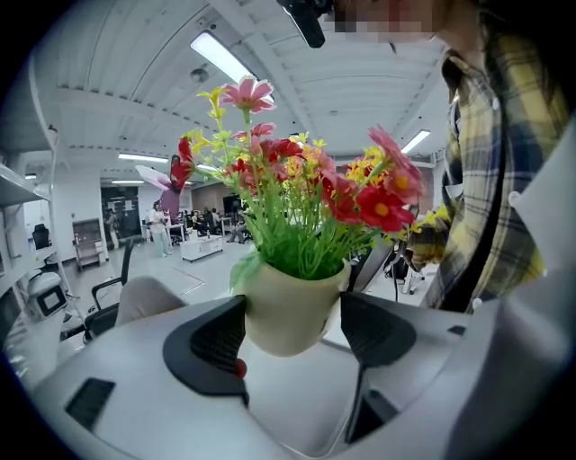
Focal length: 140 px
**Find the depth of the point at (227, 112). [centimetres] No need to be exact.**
It's 207 centimetres away.

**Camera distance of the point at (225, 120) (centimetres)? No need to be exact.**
Around 231 centimetres.

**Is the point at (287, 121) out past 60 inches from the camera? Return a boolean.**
true

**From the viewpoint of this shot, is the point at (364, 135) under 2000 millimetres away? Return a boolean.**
false

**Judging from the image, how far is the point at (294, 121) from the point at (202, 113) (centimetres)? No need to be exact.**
193 centimetres

